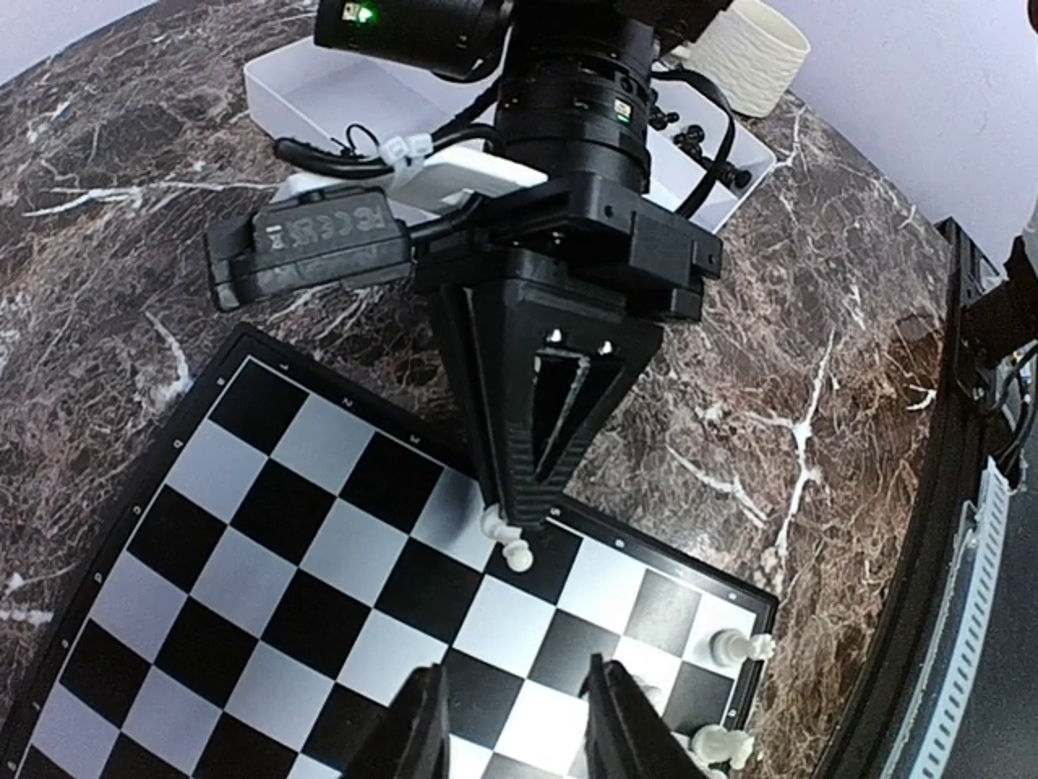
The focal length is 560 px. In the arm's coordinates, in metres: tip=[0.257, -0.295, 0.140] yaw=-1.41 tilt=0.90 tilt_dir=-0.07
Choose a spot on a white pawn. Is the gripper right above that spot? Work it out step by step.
White pawn: at (716, 745)
Spot straight below the gripper: (427, 662)
Error right in the picture ≈ 0.114 m
Error up in the picture ≈ -0.043 m
Picture right, in the arm's axes = (cos(yaw), sin(yaw)) = (cos(-1.41), sin(-1.41)) = (0.160, -0.987)
Picture up, in the arm's axes = (-sin(yaw), cos(yaw)) = (0.987, 0.160)
Move = error right × picture right + error up × picture up = 0.114 × (0.160, -0.987) + (-0.043) × (0.987, 0.160) = (-0.024, -0.119) m
Target = tip + move = (0.257, -0.295) + (-0.024, -0.119) = (0.233, -0.414) m
Distance to move = √((-0.024)² + (-0.119)²) = 0.121 m
Lined up (within 0.02 m)? 0.121 ≥ 0.02, so no
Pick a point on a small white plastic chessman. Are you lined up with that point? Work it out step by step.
Small white plastic chessman: at (516, 552)
Spot straight below the gripper: (427, 662)
Error right in the picture ≈ 0.021 m
Error up in the picture ≈ 0.038 m
Picture right, in the arm's axes = (cos(yaw), sin(yaw)) = (cos(-1.41), sin(-1.41)) = (0.160, -0.987)
Picture up, in the arm's axes = (-sin(yaw), cos(yaw)) = (0.987, 0.160)
Move = error right × picture right + error up × picture up = 0.021 × (0.160, -0.987) + 0.038 × (0.987, 0.160) = (0.041, -0.015) m
Target = tip + move = (0.257, -0.295) + (0.041, -0.015) = (0.298, -0.310) m
Distance to move = √(0.041² + (-0.015)²) = 0.044 m
Lined up (within 0.02 m)? 0.044 ≥ 0.02, so no
